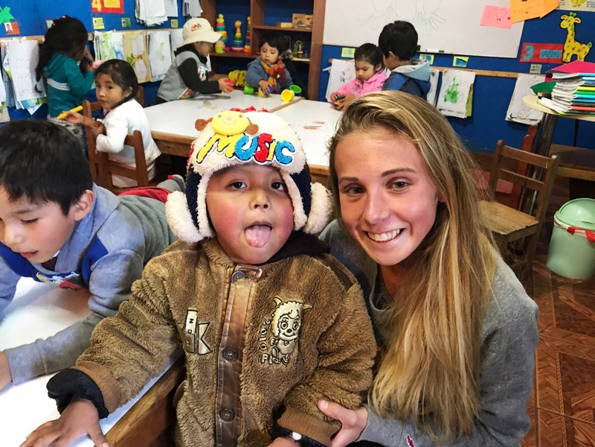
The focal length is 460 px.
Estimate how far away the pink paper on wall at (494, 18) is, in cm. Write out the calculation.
Opposite edges: (480, 23), (512, 23)
Real size ≈ 30.3 cm
Size in pixels = 512 − 480 = 32 px
Distance from the camera = focal length × real size ÷ size in pixels = 460 × 30.3 ÷ 32 = 435.6 cm
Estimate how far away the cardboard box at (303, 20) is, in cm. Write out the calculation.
Opposite edges: (291, 20), (312, 20)
Real size ≈ 22.9 cm
Size in pixels = 312 − 291 = 21 px
Distance from the camera = focal length × real size ÷ size in pixels = 460 × 22.9 ÷ 21 = 501.6 cm
